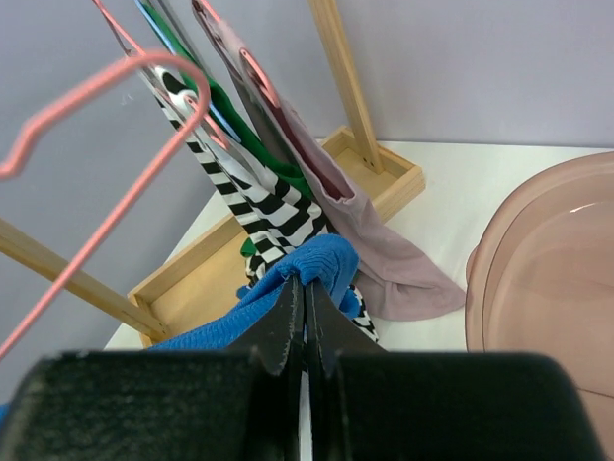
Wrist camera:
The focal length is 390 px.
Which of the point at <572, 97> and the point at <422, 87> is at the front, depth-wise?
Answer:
the point at <572, 97>
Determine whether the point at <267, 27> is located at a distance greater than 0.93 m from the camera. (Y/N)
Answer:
N
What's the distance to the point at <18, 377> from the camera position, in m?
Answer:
0.705 m
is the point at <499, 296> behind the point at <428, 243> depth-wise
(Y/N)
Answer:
N
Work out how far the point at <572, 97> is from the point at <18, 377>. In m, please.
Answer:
1.064 m
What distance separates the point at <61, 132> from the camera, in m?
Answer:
0.694 m
